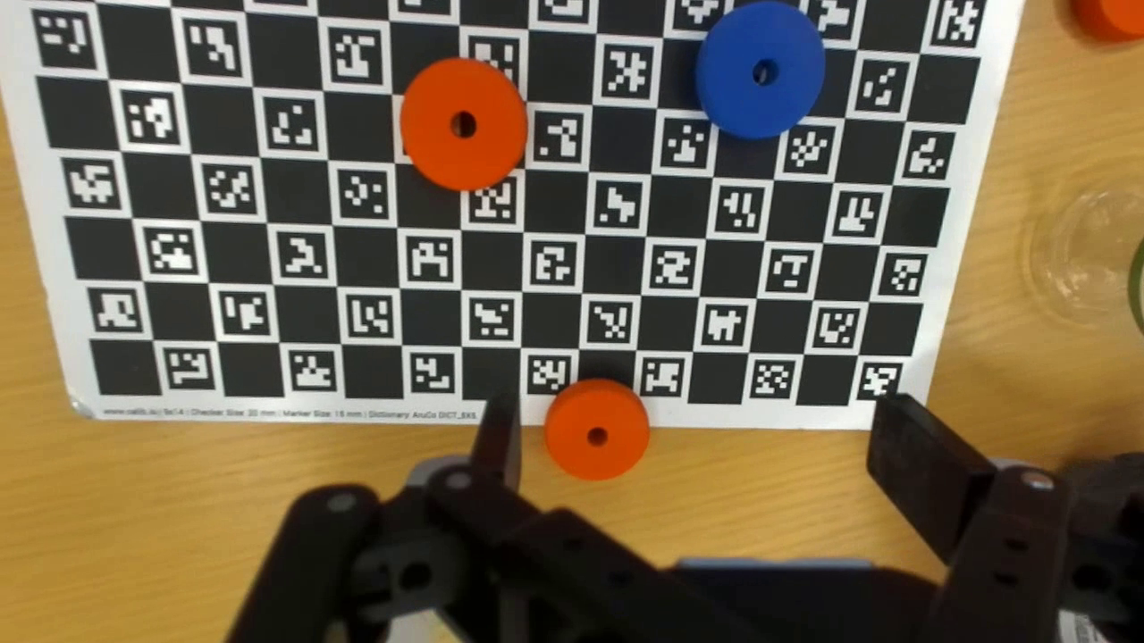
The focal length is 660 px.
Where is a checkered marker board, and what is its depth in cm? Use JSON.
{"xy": [759, 414], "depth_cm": 23.9}
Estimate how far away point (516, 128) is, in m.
0.19
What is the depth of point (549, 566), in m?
0.09
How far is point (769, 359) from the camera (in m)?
0.23
